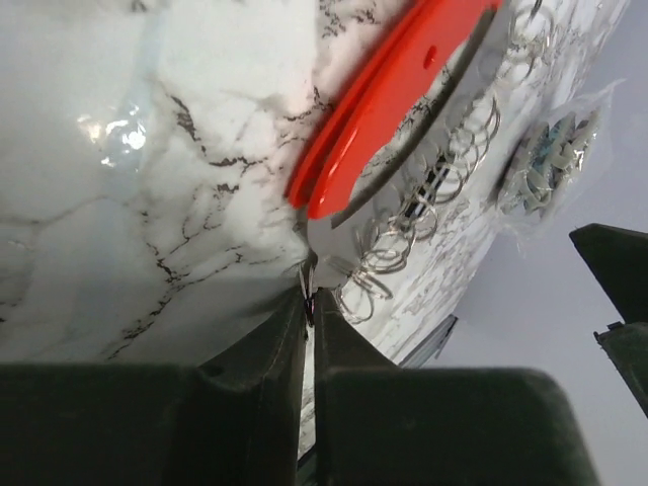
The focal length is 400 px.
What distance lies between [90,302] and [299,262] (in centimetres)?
7.2

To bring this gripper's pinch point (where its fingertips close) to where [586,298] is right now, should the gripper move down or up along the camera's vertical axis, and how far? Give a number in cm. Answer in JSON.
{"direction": "down", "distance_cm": 5.6}

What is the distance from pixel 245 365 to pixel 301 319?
48 mm

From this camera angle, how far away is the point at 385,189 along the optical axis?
16.2cm

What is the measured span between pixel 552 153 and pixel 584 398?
463mm

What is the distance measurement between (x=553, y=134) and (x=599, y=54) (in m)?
0.255

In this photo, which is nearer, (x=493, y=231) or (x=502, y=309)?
(x=493, y=231)

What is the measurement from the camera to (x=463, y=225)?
0.341 m

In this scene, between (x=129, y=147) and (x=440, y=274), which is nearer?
(x=129, y=147)

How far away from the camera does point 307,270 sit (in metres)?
0.148

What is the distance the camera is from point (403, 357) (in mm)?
469

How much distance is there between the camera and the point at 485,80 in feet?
0.610

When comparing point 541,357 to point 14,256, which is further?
point 541,357

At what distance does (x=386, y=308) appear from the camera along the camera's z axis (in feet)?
0.905

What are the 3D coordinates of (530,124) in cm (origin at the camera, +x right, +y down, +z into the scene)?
(18.2, -11.1, 35.2)

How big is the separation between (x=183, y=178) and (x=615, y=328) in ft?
0.474

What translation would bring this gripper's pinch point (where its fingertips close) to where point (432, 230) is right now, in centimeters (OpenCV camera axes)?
(7.8, -3.0, 11.7)

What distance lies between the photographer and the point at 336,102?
10.9 cm

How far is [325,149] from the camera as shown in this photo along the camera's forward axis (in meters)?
0.109

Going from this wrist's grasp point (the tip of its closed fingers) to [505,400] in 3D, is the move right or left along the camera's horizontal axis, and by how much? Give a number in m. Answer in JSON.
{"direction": "right", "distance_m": 0.021}

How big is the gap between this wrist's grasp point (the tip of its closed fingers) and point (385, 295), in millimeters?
115

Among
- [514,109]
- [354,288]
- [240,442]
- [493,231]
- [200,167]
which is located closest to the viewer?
[240,442]

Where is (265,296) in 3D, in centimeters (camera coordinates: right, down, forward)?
(-2.0, 1.6, 13.2)

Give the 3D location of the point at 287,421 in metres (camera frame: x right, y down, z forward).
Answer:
(-0.009, 0.038, 0.085)

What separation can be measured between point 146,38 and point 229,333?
8.8cm

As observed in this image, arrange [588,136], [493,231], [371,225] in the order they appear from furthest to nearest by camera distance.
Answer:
[493,231] → [588,136] → [371,225]

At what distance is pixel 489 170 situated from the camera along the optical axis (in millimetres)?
316
